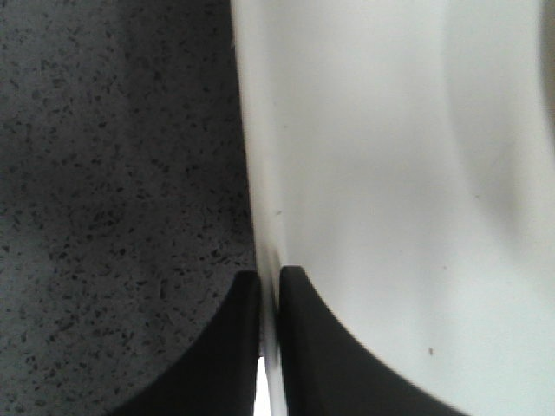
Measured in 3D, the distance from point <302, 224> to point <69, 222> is 3 inches.
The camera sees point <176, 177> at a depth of 6 inches.
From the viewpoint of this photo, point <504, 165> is 6 inches away.
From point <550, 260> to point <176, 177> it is 5 inches.
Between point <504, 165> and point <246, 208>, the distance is 4 inches.
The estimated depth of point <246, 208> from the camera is 6 inches.
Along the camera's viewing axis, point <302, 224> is 6 inches out.
